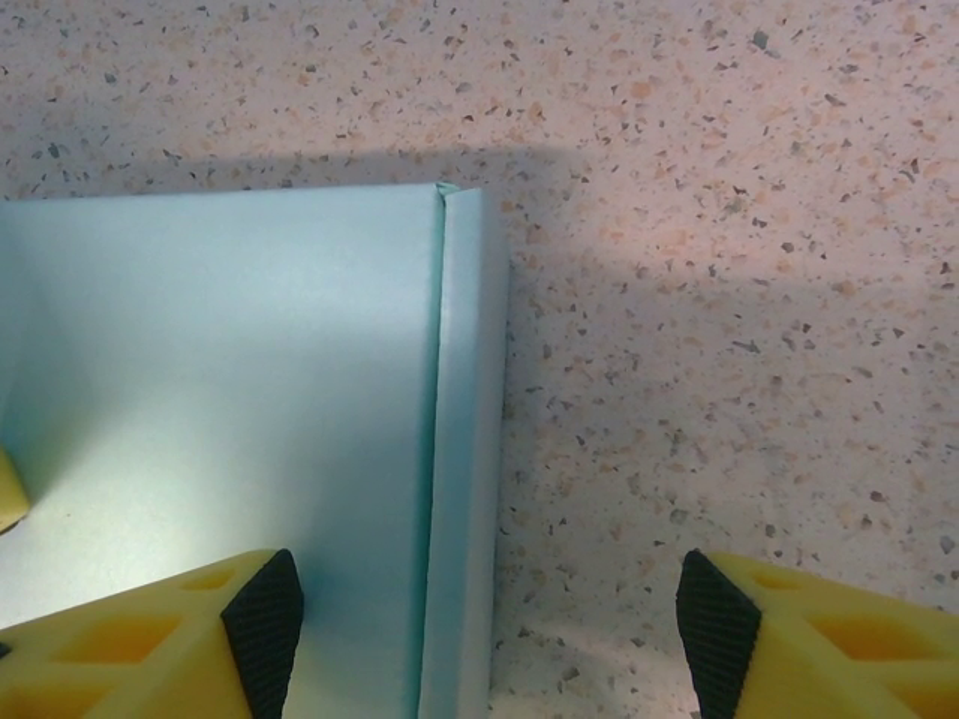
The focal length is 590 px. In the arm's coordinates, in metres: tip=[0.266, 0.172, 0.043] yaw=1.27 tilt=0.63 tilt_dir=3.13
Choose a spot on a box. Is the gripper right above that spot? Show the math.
Box: at (241, 370)
Spot straight below the gripper: (497, 575)
Offset right in the picture: about -0.042 m
Offset up in the picture: about 0.035 m
Picture right, in the arm's axes = (cos(yaw), sin(yaw)) = (cos(1.27), sin(1.27)) = (0.296, 0.955)
Picture up, in the arm's axes = (-sin(yaw), cos(yaw)) = (-0.955, 0.296)
Move = offset right * picture right + offset up * picture up = -0.042 * (0.296, 0.955) + 0.035 * (-0.955, 0.296) = (-0.046, -0.030) m
New position = tip + move = (0.266, 0.172) + (-0.046, -0.030) = (0.220, 0.142) m
Length of the move = sqrt((-0.046)^2 + (-0.030)^2) = 0.055 m
Lined up (within 0.02 m)? 0.055 >= 0.02, so no
